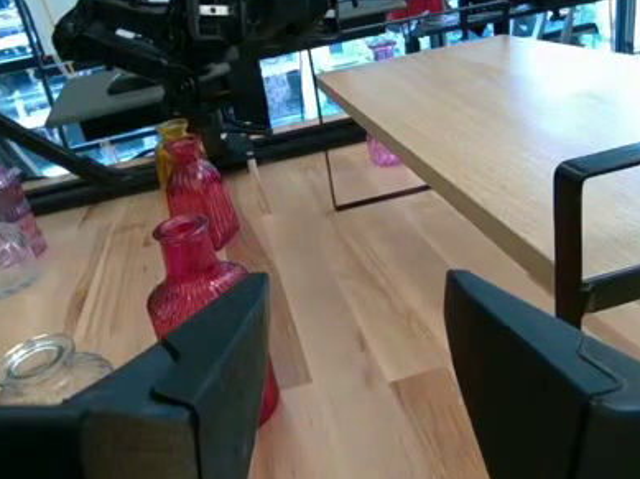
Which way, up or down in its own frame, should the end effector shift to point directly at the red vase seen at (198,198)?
down

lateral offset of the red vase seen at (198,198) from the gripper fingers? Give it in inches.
left by 4.8

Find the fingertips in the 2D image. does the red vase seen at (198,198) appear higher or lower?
higher

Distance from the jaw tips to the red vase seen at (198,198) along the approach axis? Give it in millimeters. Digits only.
393

